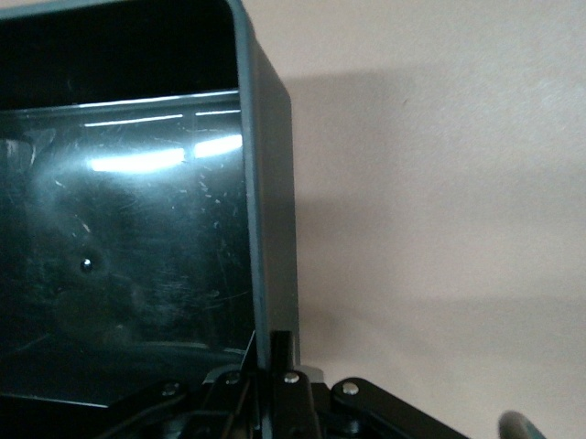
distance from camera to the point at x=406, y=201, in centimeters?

20.3 centimeters, roughly.

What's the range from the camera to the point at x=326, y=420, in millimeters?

Maybe 106 millimeters.

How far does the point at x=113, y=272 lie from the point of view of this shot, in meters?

Its depth is about 0.238 meters.

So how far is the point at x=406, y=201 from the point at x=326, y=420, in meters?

Roughly 0.132 meters in a straight line.

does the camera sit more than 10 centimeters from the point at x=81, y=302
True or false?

True.

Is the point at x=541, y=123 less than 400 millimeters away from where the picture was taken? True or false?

True.

